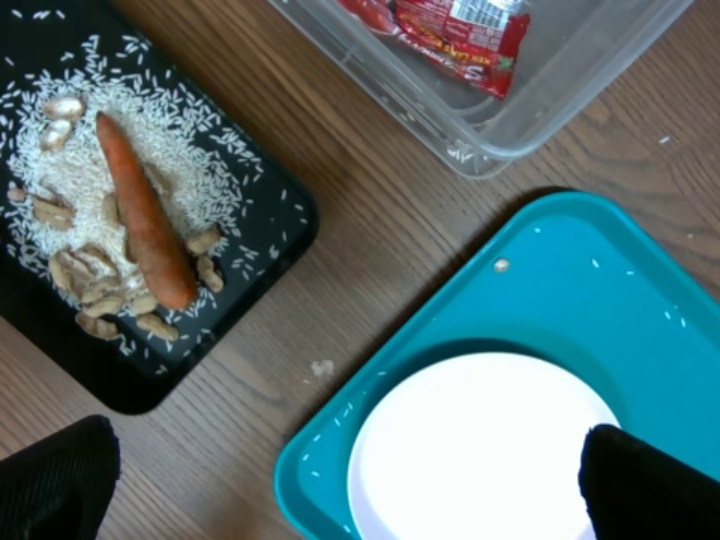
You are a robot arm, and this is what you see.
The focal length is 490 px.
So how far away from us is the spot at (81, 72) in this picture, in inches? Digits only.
11.8
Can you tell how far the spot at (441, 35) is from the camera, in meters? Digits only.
0.275
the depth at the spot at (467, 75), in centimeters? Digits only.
28.1
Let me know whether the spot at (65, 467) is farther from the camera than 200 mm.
no
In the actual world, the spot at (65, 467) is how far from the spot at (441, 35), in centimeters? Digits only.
27.4
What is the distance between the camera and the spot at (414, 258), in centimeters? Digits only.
32.1
